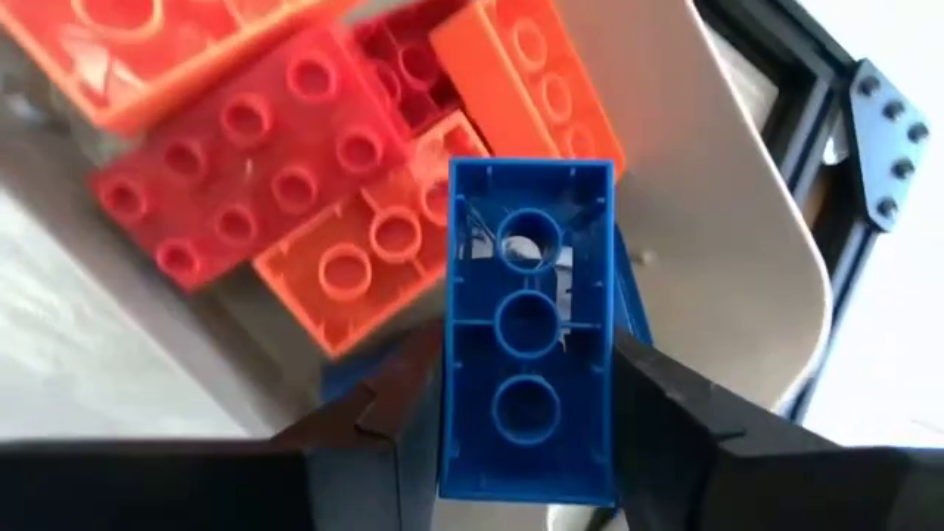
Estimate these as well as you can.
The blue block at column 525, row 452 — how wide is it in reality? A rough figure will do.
3 cm
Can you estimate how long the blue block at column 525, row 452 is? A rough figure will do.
6 cm
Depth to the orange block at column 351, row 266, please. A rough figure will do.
12 cm
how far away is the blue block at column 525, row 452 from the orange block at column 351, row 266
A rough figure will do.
6 cm
